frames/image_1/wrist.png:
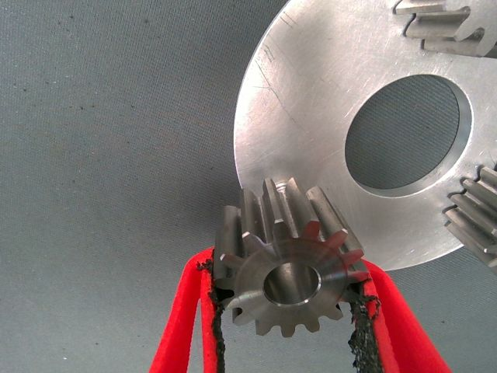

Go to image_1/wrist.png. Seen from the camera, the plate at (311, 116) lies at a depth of 11.6 centimetres.
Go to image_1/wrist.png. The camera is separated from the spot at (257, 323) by 8.5 centimetres.
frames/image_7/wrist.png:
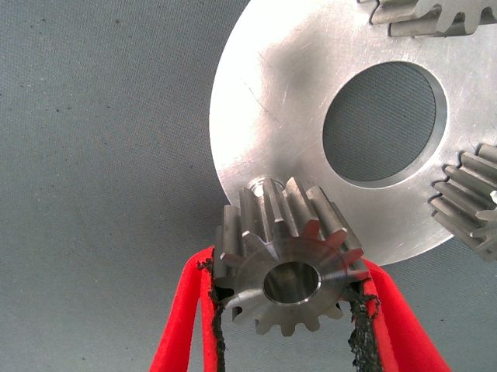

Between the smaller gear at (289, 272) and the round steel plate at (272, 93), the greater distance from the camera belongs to the round steel plate.
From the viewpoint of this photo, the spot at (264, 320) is 8.5 centimetres away.
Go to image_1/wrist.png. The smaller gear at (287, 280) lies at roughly 8.2 centimetres from the camera.
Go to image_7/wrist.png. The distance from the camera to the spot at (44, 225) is 13.6 centimetres.
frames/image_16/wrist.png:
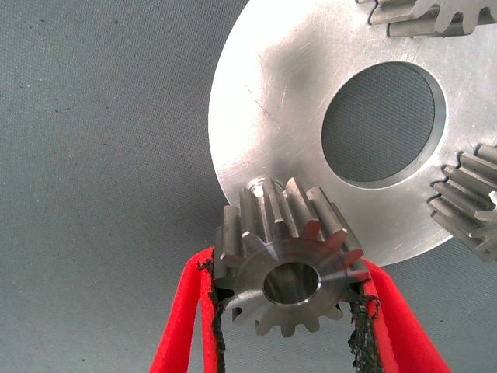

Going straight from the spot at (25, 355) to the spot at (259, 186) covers 16.9 centimetres.
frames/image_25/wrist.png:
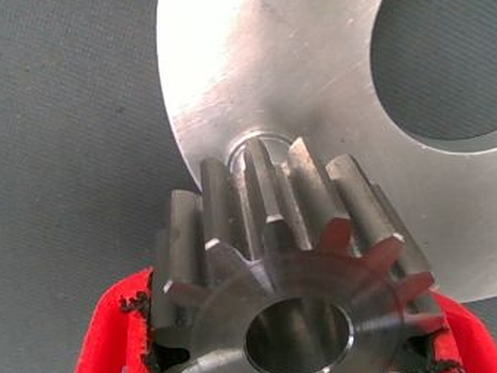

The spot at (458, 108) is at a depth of 13.7 centimetres.
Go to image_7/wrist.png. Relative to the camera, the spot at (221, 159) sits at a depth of 12.3 centimetres.
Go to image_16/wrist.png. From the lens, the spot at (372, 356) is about 7.0 centimetres away.
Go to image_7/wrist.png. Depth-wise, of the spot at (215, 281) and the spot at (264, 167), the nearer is the spot at (215, 281).
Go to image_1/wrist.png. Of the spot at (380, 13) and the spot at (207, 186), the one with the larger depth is the spot at (207, 186).
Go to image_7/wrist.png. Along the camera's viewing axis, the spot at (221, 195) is 13.7 centimetres out.
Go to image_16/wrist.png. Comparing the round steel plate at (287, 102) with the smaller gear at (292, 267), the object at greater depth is the round steel plate.
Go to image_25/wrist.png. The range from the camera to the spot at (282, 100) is 12.5 centimetres.
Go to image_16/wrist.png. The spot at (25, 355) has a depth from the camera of 17.0 centimetres.
